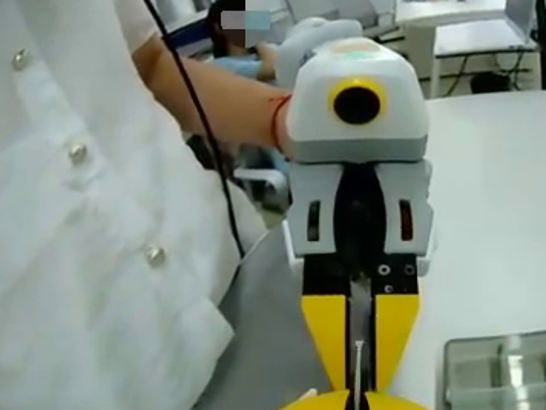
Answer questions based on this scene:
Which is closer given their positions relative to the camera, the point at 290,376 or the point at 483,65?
the point at 290,376

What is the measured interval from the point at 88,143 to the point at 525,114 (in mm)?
710

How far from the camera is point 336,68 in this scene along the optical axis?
0.14 meters

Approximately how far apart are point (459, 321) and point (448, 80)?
236.5cm

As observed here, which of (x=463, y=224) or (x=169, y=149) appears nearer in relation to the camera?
(x=169, y=149)

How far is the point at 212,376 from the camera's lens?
23.4cm

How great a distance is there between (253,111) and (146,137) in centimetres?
9.9

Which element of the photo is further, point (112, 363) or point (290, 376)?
point (290, 376)

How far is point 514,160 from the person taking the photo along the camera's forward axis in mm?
419

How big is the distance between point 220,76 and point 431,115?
502 millimetres

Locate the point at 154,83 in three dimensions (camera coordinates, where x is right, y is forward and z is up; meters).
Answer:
(-0.140, 0.334, 0.137)

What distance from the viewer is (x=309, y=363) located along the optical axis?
0.29 m

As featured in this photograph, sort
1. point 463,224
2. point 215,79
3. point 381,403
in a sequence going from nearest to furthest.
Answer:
point 381,403 → point 215,79 → point 463,224

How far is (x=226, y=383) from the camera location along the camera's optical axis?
237 mm

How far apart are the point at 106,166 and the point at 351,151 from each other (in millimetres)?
155

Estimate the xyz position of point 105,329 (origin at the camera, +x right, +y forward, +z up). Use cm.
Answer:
(-10.3, 16.3, -6.6)

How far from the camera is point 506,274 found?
29.5cm

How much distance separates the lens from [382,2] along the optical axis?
3.38m

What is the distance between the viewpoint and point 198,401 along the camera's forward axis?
0.22 metres

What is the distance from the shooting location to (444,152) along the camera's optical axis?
512 millimetres

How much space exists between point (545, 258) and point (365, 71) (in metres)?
0.33

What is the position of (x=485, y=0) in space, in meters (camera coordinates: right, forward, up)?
(1.415, 1.697, 1.625)

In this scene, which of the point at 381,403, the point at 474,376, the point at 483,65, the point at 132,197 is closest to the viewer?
the point at 381,403
